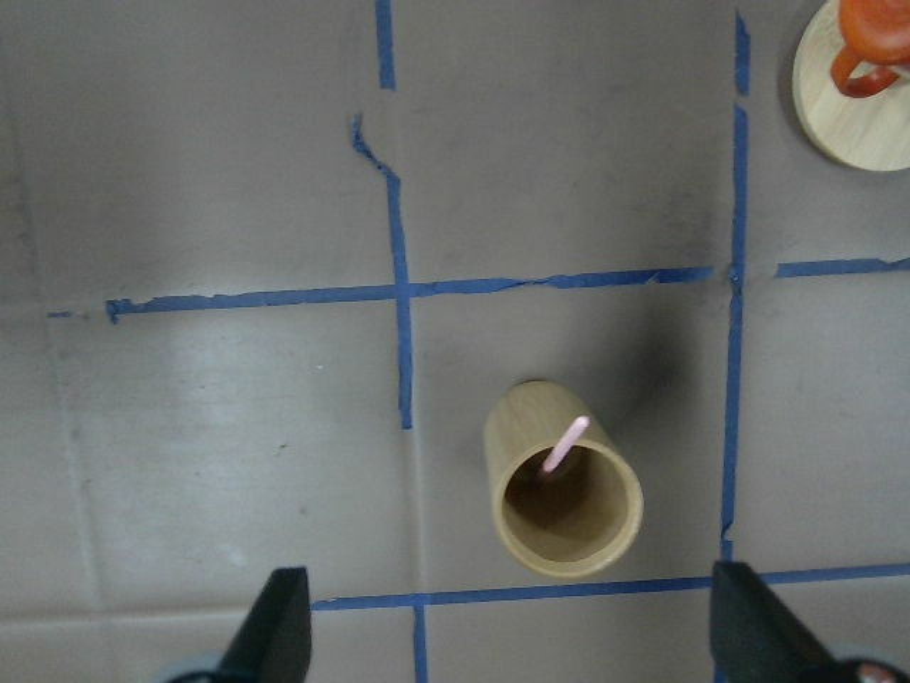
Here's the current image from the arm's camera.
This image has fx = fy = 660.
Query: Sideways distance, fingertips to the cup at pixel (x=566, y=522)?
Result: Relative to the jaws, the side-to-side position of the cup at pixel (x=566, y=522) is 5.6 centimetres to the right.
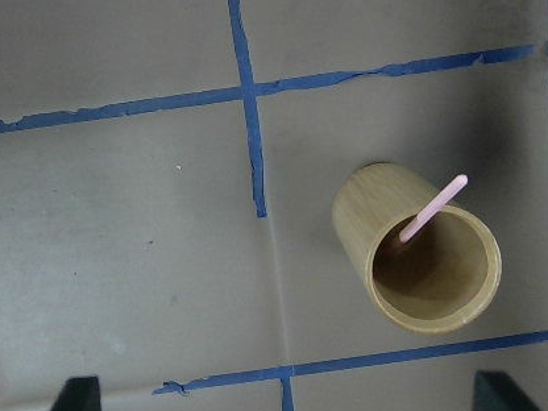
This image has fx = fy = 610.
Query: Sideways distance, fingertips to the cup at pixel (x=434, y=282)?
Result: Relative to the jaws, the side-to-side position of the cup at pixel (x=434, y=282) is 12.2 centimetres to the right.
